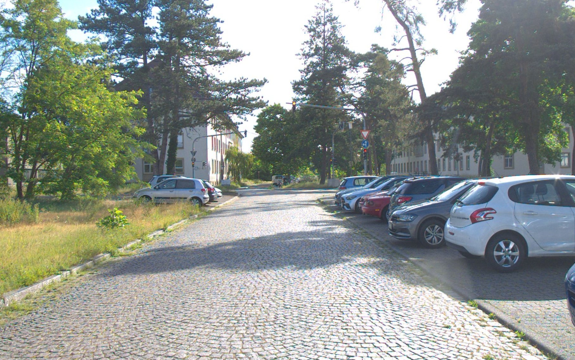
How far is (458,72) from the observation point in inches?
1117

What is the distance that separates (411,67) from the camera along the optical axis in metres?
42.2

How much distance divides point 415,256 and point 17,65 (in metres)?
24.1

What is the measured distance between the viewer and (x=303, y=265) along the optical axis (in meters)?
8.89

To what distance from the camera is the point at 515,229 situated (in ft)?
27.0

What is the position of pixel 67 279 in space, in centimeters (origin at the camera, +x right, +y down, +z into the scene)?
(-357, 155, 840)

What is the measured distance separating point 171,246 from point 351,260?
15.1 feet

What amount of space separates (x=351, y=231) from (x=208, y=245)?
4.80 metres

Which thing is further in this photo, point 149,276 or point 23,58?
point 23,58

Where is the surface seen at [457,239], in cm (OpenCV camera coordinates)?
(294, 98, 882)

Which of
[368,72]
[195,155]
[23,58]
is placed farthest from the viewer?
[195,155]

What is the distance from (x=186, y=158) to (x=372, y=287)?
228 ft

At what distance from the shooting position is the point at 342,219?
19061 mm

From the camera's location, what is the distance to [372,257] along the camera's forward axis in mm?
9901

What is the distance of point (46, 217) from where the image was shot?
19.0 metres

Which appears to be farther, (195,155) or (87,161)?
(195,155)

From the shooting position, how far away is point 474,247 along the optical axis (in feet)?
27.5

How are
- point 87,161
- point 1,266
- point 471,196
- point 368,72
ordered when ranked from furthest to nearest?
point 368,72 > point 87,161 > point 471,196 > point 1,266

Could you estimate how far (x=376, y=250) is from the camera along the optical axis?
36.4 feet

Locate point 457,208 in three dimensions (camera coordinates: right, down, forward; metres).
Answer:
(3.03, 0.49, 9.11)

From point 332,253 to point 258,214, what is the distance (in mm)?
11282

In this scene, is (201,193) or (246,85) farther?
(246,85)

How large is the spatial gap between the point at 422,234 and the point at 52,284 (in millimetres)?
7274
